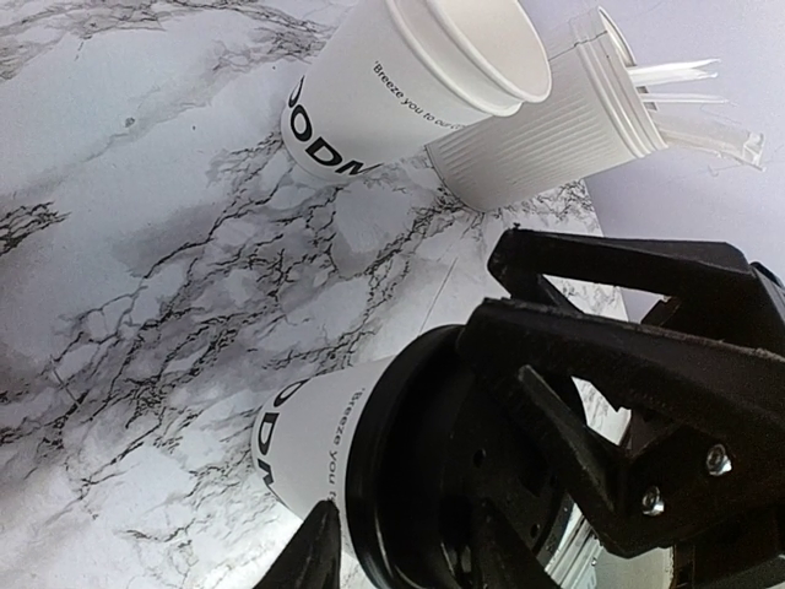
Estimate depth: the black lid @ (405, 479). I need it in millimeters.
84 mm
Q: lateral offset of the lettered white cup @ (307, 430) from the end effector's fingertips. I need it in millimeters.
left 29 mm
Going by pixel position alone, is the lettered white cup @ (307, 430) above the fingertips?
yes
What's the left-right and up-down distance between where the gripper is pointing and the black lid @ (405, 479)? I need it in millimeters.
right 0 mm; up 17 mm
